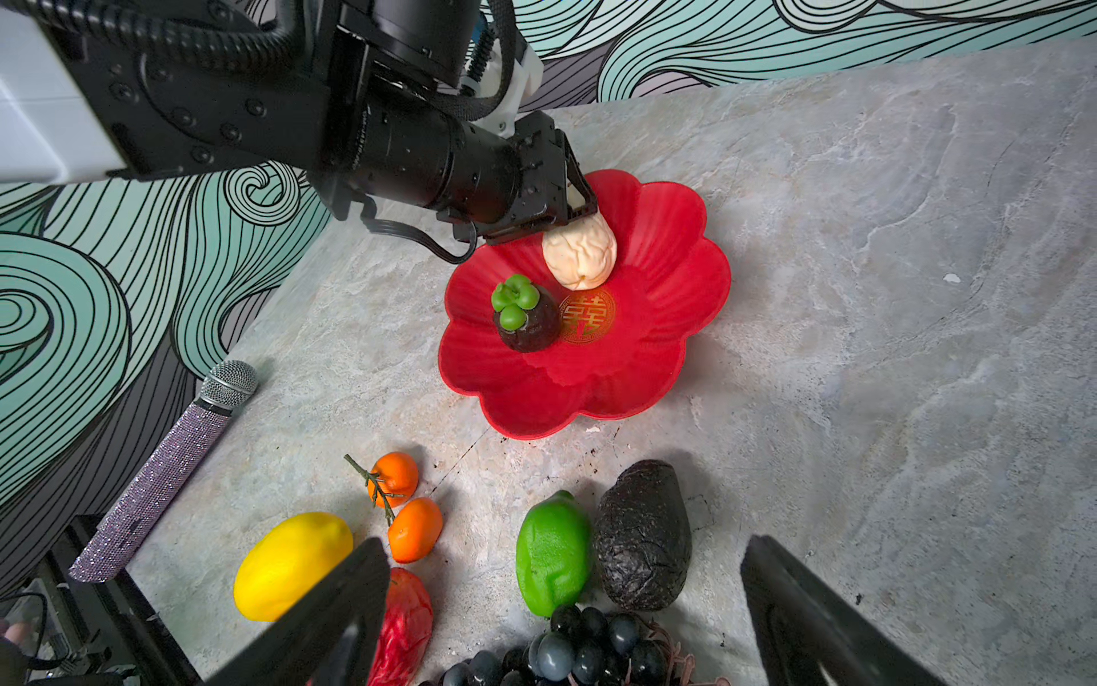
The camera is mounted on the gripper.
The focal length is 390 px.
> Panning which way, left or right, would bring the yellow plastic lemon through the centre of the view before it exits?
left
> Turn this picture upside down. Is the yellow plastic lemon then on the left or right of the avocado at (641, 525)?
right
